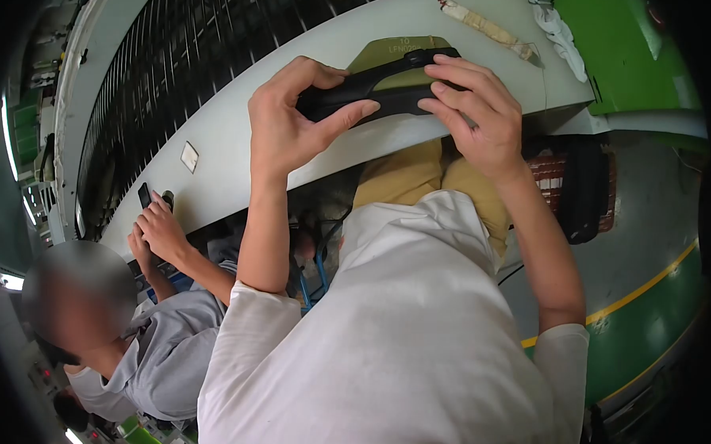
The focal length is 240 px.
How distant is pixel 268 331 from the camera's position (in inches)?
10.92

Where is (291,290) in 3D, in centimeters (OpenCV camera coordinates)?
(-19.1, 20.6, 69.0)

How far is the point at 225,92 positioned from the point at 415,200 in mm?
421

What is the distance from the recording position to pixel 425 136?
0.31 metres

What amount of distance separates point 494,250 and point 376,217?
0.25 m

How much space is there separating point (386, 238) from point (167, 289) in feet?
2.18

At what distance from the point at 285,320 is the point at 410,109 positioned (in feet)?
1.06

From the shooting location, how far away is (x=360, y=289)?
28.5cm

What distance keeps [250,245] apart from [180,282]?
106.0cm

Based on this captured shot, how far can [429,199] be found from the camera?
1.476ft

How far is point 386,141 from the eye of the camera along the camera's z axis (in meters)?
0.32

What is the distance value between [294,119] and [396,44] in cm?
16.5

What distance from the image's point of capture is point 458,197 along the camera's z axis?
0.44 metres

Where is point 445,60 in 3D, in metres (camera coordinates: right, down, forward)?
(0.099, -0.174, 0.208)

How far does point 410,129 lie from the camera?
1.006ft

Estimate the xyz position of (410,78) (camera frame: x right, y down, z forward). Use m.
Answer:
(0.059, -0.152, 0.221)

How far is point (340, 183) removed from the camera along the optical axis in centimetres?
113.7

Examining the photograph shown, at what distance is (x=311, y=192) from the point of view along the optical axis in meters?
1.06
